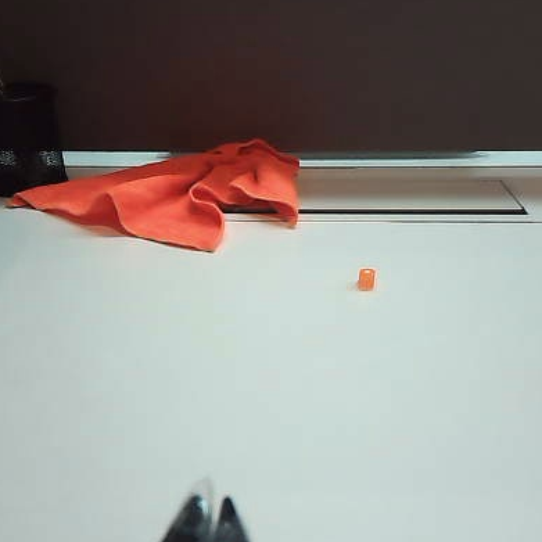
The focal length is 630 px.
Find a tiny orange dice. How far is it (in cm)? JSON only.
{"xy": [366, 275], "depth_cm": 46.8}
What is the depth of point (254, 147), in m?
0.67
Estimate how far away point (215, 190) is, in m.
0.60
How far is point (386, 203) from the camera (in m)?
0.62
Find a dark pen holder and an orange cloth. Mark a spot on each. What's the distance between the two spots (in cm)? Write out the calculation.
Dark pen holder: at (13, 126), depth ≈ 62.4 cm
Orange cloth: at (167, 200), depth ≈ 59.4 cm
Offset in the image plane ≈ 17.4 cm
Depth offset = 62.4 − 59.4 = 3.0 cm
Distance = √(offset in the image plane² + depth offset²) = √(17.4² + 3.0²) = 17.7 cm
